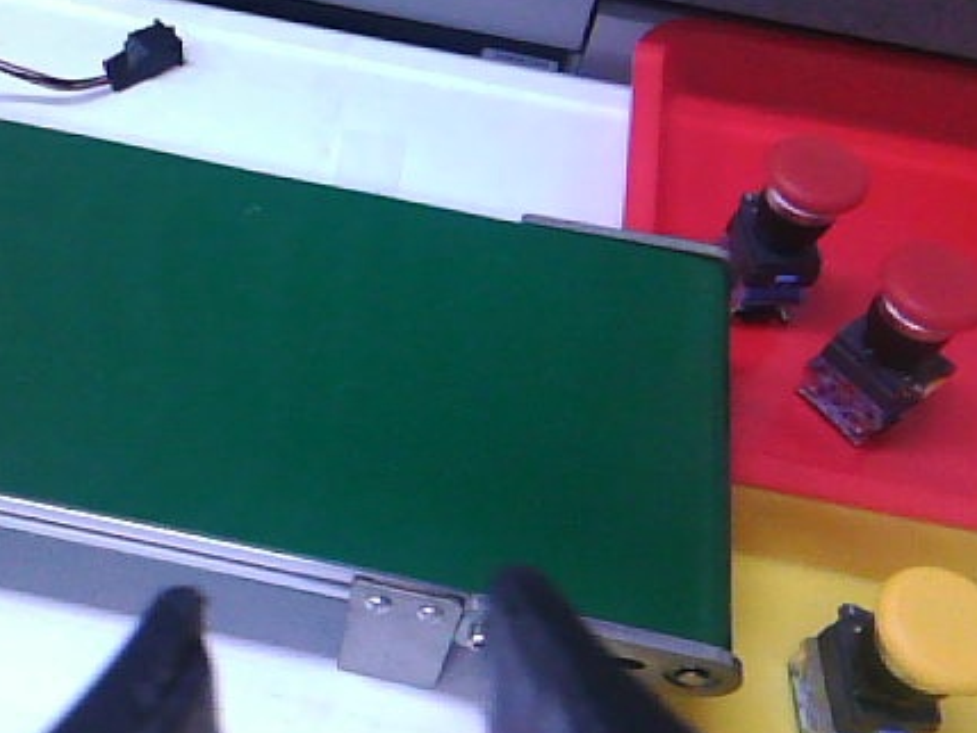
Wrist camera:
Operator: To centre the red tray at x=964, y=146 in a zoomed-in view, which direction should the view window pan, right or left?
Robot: right
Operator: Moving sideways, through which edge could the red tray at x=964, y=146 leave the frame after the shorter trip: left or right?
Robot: right
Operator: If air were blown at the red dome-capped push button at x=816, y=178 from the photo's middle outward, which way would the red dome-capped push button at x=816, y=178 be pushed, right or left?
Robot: right
